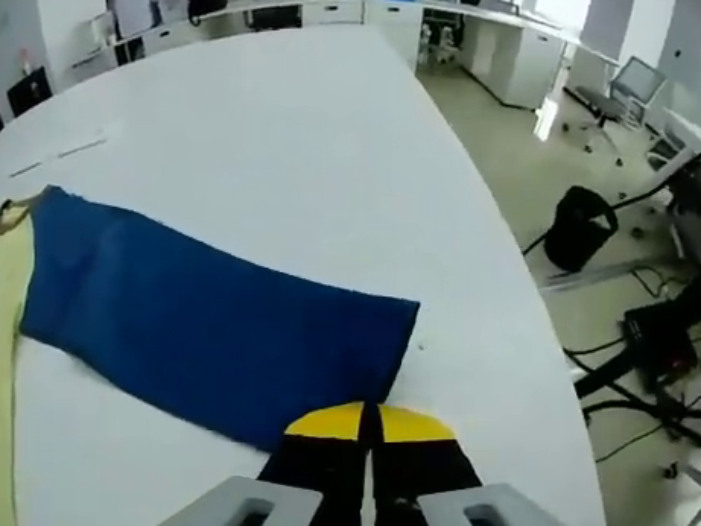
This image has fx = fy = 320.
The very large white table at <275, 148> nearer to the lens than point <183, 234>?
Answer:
no
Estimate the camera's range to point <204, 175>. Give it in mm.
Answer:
268 millimetres
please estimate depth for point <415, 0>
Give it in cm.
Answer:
175.3 centimetres
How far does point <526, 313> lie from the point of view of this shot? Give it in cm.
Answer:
17.9 centimetres
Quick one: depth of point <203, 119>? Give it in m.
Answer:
0.348 metres
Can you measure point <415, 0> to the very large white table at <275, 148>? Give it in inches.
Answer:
94.3 inches
